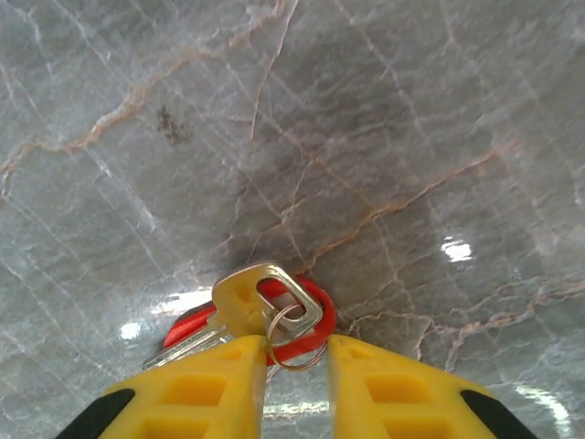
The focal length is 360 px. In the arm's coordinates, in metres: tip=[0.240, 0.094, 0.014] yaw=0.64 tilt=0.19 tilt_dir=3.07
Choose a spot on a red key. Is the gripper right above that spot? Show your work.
Red key: at (186, 326)
Going straight down, the gripper lands at: (297, 351)
Error right in the picture: about -0.030 m
Error up in the picture: about 0.005 m
Picture right, in the arm's axes = (cos(yaw), sin(yaw)) = (cos(0.64), sin(0.64)) = (0.802, 0.597)
Picture up, in the arm's axes = (-sin(yaw), cos(yaw)) = (-0.597, 0.802)
Move = error right * picture right + error up * picture up = -0.030 * (0.802, 0.597) + 0.005 * (-0.597, 0.802) = (-0.027, -0.014) m
Goal = tip + move = (0.240, 0.094) + (-0.027, -0.014) = (0.213, 0.080) m
Distance to move = sqrt((-0.027)^2 + (-0.014)^2) = 0.030 m
Lined up (within 0.02 m)? 0.030 >= 0.02, so no
